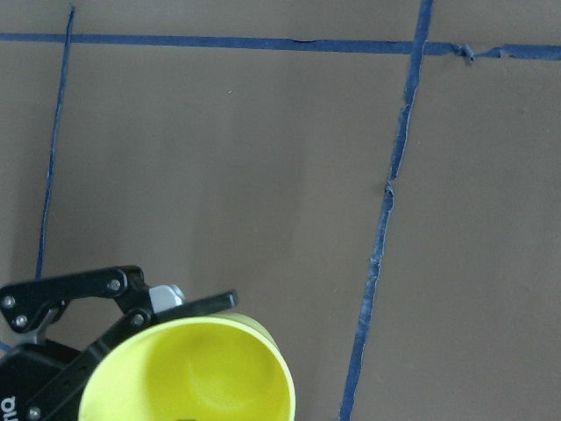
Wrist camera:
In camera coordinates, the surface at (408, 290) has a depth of 32.1 cm.
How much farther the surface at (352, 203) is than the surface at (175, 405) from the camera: 13.8 cm.
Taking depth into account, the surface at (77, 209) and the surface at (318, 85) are 31.3 cm apart.
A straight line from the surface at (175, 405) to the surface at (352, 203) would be 20.5 cm long.
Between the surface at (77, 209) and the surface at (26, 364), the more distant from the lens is the surface at (77, 209).
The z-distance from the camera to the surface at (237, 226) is 38.4 cm.
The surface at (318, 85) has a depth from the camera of 35.1 cm.
